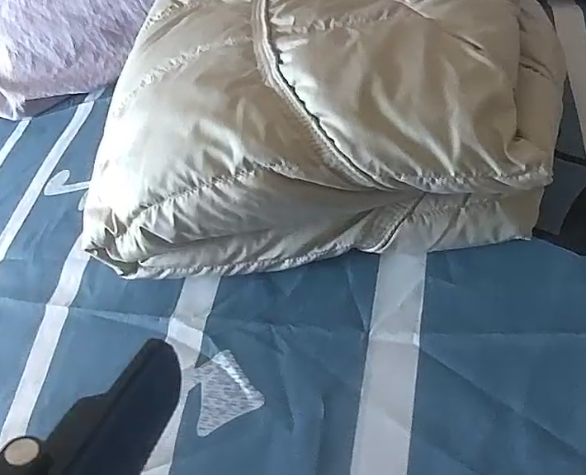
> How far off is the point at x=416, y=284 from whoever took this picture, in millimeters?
278
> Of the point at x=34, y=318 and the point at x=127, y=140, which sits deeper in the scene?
point at x=34, y=318
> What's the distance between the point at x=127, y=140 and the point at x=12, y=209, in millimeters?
286
